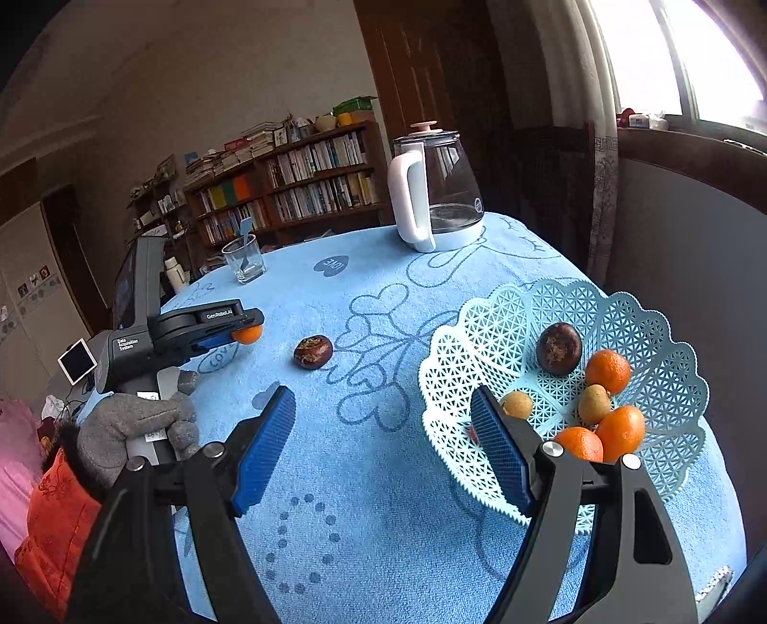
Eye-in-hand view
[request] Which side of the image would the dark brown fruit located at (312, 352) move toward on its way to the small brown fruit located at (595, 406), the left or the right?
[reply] right
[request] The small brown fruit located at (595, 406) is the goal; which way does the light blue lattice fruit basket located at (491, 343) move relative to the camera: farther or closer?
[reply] closer
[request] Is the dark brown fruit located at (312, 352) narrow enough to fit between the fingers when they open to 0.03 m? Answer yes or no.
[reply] no
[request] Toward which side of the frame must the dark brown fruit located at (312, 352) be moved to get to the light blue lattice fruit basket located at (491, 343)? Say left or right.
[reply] right
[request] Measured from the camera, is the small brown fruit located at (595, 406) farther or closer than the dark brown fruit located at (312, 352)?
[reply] closer
